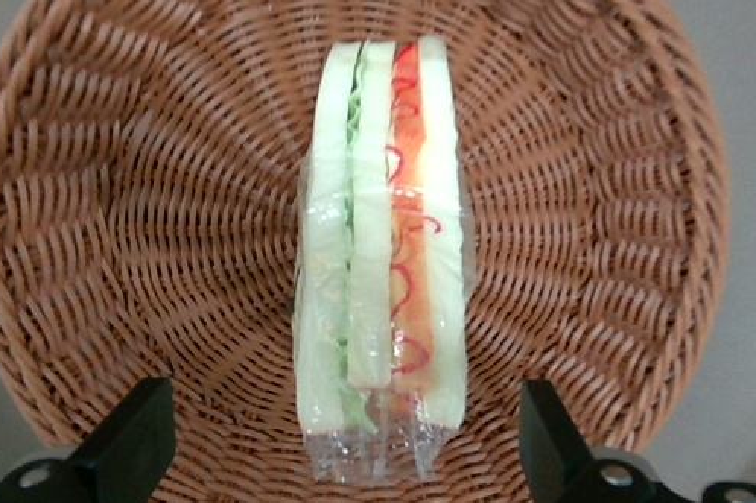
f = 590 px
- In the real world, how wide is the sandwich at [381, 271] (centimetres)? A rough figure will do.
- About 5 cm.
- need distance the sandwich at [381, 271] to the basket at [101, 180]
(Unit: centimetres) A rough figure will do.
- About 15 cm.
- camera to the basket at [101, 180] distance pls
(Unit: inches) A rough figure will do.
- About 10 in.
